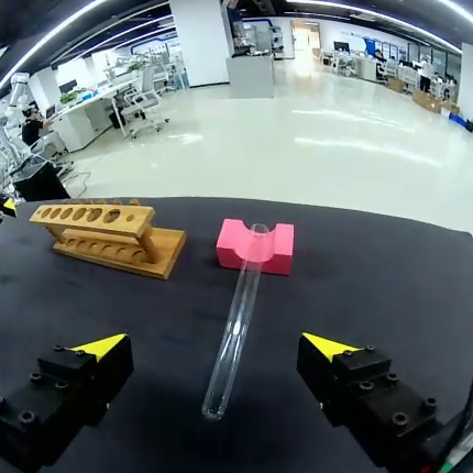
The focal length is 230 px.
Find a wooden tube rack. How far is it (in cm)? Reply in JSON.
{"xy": [121, 228], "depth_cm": 21.5}
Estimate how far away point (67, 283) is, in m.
0.292
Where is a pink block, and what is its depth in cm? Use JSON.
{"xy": [273, 248], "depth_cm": 23.1}
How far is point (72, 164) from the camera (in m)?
2.548
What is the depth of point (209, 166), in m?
1.916
